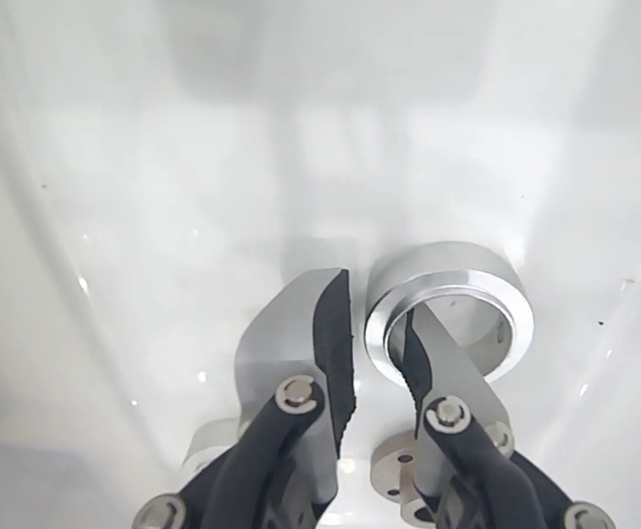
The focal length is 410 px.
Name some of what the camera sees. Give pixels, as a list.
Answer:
- metal ring [453,265]

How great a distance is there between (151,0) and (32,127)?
4.5cm

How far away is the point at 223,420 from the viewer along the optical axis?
0.537 ft

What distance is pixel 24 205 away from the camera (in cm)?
12.0

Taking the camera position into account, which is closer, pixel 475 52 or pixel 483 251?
pixel 475 52

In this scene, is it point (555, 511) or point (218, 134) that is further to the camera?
point (218, 134)

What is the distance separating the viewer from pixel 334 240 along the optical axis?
11.4cm

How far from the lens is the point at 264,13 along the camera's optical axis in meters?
0.088

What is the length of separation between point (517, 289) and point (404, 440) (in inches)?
3.42

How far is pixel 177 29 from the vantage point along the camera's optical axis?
9.2cm

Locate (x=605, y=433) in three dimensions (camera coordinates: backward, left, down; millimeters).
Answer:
(-148, -119, 70)

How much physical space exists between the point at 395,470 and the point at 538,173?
0.421ft

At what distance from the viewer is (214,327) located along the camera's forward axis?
0.449ft

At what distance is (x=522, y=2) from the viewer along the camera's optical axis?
0.080 metres

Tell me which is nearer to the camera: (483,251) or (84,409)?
(483,251)

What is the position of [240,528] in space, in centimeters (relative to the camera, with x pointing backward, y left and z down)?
(-6.2, 1.3, 4.3)

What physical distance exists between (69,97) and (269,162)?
0.157ft

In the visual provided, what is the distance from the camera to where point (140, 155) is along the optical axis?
4.26 inches
